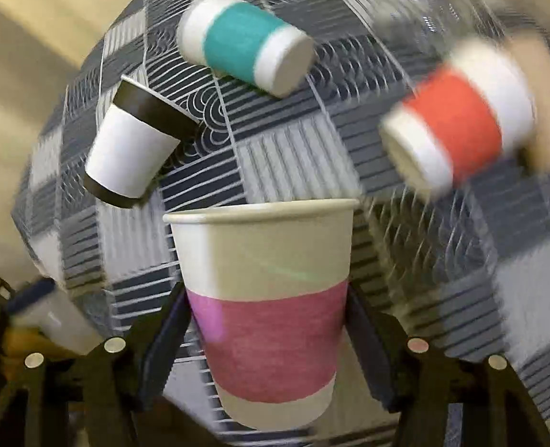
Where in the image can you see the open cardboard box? open cardboard box not visible
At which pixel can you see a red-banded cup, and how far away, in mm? <454, 123>, 121 mm
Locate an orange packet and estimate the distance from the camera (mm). not in this picture
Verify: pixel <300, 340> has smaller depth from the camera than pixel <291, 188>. yes
